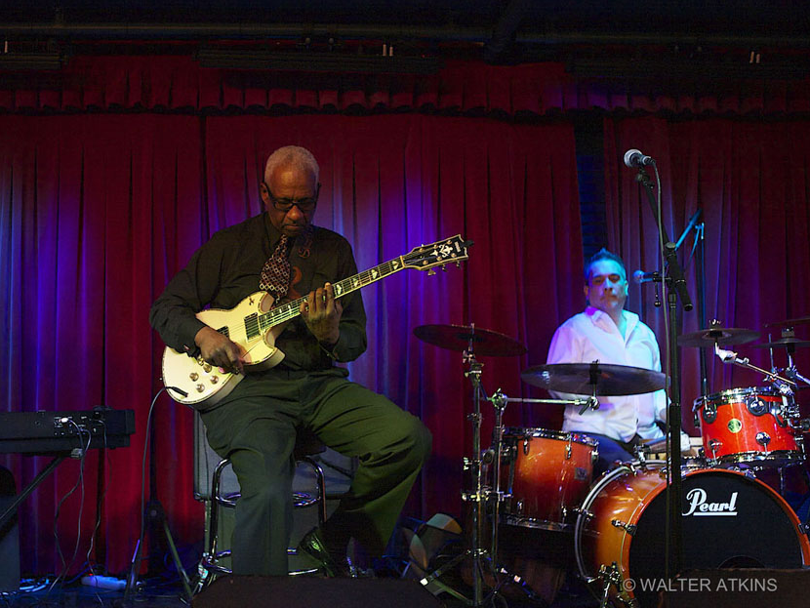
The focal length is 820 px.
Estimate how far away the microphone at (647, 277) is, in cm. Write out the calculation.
Opposite edges: (632, 276), (661, 276)
Real size across the line of sight ≈ 12.2 cm
Size in pixels = 661 - 632 = 29 px
Depth = focal length × real size / size in pixels = 820 × 12.2 / 29 = 345.0 cm
